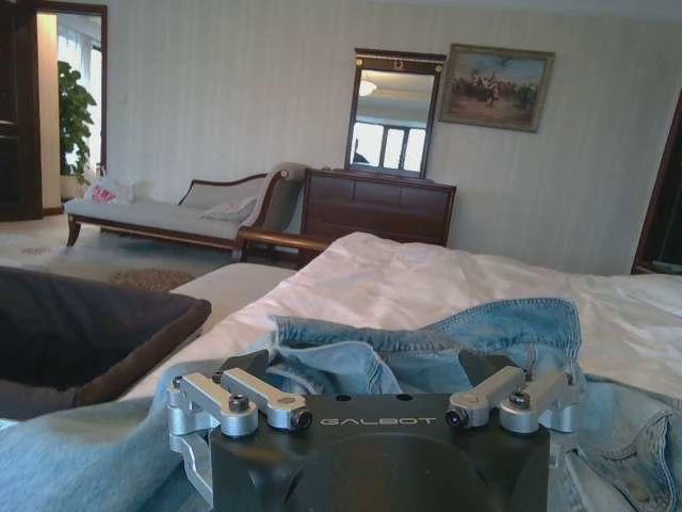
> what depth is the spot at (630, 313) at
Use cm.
~112.4 cm
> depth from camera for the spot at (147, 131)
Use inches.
~154.6 in
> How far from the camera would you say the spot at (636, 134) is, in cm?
~331.4 cm
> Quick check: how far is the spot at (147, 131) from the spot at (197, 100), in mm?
~581 mm
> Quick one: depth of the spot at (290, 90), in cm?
~366.4 cm
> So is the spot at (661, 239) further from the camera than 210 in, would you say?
nope
